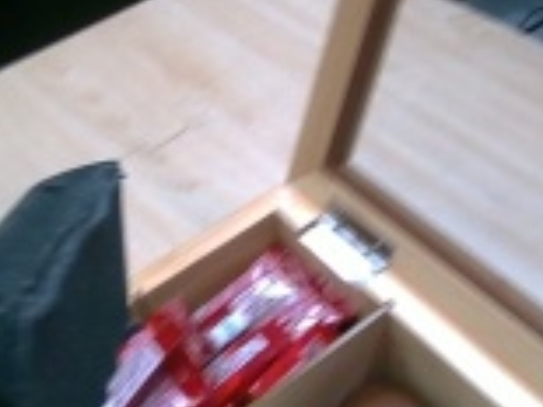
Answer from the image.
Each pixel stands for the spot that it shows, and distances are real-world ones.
What's the as-the-crow-flies distance from point (152, 75) to point (29, 61)? Roughly 10.1cm.
Which is nearest the camera out of point (289, 324) and point (173, 131)? Point (289, 324).
So how far away from us is point (29, 61) in this picture? Roughly 55.6cm.
